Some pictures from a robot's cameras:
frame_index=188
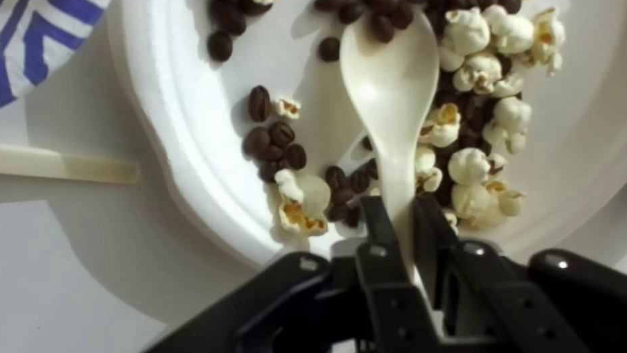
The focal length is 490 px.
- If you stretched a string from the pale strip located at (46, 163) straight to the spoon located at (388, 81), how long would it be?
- approximately 12.3 cm
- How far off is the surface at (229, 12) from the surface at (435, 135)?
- approximately 9.3 cm
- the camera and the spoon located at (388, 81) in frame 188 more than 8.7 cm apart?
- yes
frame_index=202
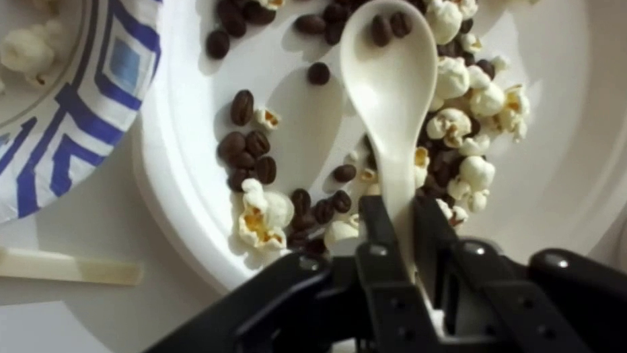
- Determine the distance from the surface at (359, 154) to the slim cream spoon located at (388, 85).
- approximately 3.4 cm
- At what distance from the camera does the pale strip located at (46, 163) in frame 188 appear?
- approximately 16.9 cm
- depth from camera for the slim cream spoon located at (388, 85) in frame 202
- approximately 17.7 cm
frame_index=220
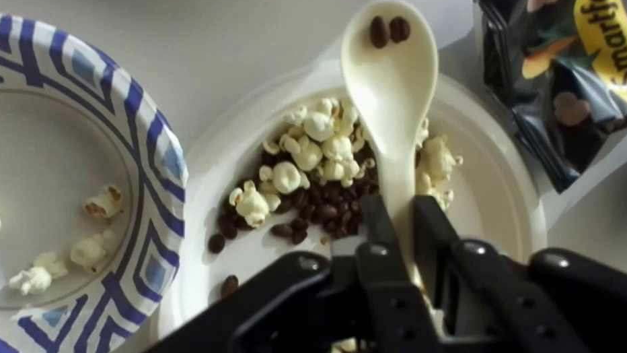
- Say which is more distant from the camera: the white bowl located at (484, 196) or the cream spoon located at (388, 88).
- the white bowl
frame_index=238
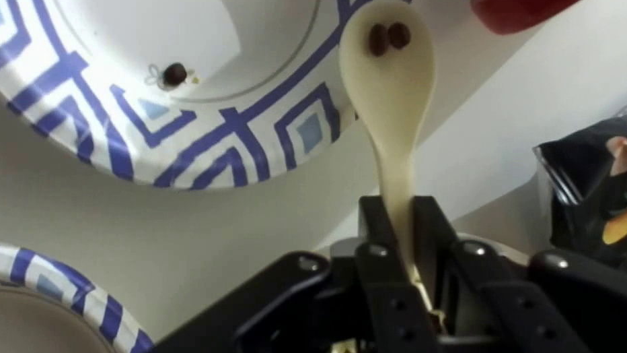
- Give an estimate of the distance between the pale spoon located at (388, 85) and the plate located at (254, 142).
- approximately 5.1 cm
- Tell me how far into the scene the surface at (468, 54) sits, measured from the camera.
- approximately 21.2 cm
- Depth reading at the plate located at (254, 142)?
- approximately 17.5 cm
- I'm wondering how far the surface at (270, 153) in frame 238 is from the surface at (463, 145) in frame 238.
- approximately 9.3 cm
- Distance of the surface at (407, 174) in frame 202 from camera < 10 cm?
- no
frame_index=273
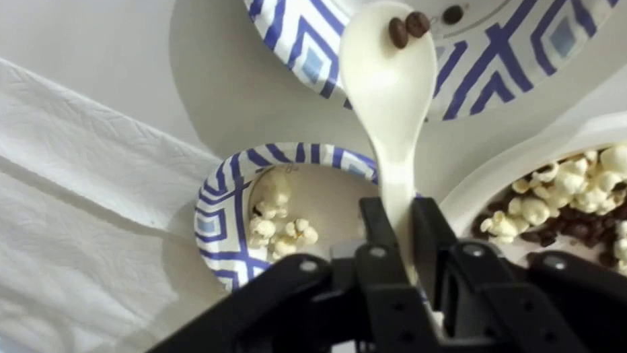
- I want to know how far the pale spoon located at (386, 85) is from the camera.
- approximately 17.7 cm
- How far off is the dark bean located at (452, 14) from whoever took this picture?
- approximately 22.3 cm
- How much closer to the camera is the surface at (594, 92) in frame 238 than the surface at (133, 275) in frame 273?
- 17.5 cm
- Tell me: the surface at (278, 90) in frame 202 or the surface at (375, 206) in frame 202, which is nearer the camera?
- the surface at (375, 206) in frame 202
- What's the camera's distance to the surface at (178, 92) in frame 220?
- approximately 24.0 cm
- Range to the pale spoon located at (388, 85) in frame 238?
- approximately 17.1 cm
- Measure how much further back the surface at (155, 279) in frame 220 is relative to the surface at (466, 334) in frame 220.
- approximately 9.4 cm
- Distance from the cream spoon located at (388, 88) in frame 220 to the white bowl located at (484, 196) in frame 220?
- approximately 13.8 cm
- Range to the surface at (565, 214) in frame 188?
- approximately 21.8 cm
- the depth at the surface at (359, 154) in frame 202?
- approximately 20.0 cm
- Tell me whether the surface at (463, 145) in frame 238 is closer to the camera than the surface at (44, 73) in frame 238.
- no
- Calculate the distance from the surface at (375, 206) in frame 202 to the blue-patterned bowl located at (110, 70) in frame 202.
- approximately 8.9 cm
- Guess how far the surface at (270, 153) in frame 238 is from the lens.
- approximately 17.1 cm
